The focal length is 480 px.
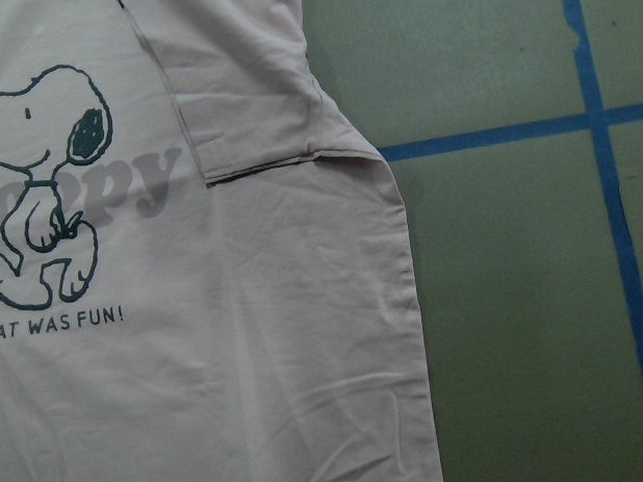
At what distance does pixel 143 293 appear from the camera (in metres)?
0.31

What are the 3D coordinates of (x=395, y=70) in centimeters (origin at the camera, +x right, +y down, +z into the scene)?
(4.7, -10.9, 30.5)

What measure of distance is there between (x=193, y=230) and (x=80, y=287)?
86 millimetres

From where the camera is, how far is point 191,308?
306mm

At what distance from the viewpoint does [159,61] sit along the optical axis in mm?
332

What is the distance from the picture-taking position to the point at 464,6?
0.30 metres

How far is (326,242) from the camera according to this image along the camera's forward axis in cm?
29.7

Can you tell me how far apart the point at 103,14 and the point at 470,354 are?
0.34 m

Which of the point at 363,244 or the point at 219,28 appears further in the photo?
the point at 219,28

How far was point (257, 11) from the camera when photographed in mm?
323

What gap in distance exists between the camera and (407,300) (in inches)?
11.21

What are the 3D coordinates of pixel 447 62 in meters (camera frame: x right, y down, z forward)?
(0.079, -0.111, 0.300)

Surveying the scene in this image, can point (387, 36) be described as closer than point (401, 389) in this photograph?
No

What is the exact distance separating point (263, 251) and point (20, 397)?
18.8 centimetres

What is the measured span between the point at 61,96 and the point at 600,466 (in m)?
0.41

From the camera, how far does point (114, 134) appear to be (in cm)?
33.2

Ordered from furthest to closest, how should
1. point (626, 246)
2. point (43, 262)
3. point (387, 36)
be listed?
point (43, 262), point (387, 36), point (626, 246)

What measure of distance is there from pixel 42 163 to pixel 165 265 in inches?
4.77

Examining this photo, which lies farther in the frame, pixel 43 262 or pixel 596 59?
pixel 43 262

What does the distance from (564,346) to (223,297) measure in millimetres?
203

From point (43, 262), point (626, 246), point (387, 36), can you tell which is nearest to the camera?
point (626, 246)

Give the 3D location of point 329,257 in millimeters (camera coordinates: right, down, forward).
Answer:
(5, 10, 296)

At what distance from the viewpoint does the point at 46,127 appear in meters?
0.34
